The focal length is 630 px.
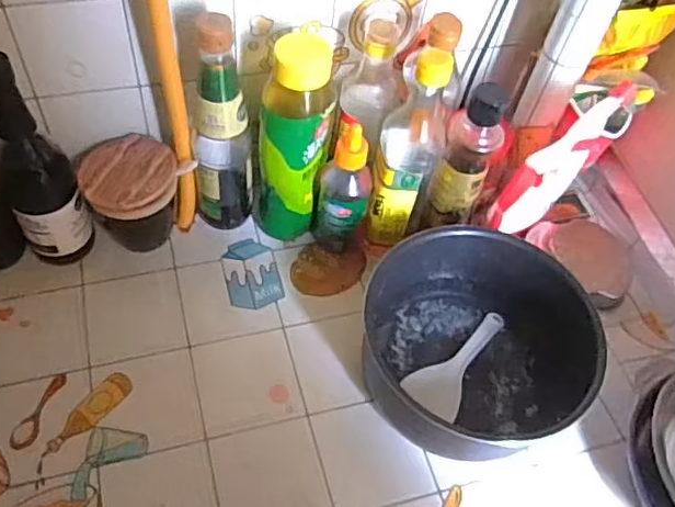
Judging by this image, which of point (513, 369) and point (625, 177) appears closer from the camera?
point (513, 369)

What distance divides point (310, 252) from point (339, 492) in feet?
0.87

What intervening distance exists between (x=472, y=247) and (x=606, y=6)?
257 mm

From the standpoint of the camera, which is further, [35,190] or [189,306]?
[189,306]

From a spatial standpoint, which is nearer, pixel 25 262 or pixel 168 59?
pixel 168 59

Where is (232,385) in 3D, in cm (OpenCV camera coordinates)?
(-10.4, 13.2, 61.9)

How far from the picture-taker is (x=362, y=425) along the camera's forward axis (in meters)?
0.60

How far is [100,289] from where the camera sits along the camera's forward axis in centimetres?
66.6

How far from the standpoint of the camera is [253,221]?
73.3 cm

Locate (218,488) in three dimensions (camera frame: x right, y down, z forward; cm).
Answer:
(-10.8, 21.3, 56.2)

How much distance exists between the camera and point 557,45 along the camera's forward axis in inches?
24.92

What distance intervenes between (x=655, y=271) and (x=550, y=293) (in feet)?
0.55

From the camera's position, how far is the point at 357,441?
1.956ft

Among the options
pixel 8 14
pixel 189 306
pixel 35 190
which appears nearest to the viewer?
pixel 8 14

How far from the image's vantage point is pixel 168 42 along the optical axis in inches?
20.89

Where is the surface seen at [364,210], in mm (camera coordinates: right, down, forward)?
(28, -46, 670)

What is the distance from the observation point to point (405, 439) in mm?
599

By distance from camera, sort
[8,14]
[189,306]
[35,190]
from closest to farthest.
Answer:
[8,14], [35,190], [189,306]

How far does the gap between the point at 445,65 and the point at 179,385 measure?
38.8 cm

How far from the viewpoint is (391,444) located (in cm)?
59.5

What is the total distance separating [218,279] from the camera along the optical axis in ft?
2.25

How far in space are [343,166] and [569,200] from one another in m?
0.34

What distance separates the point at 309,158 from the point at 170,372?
0.25 metres
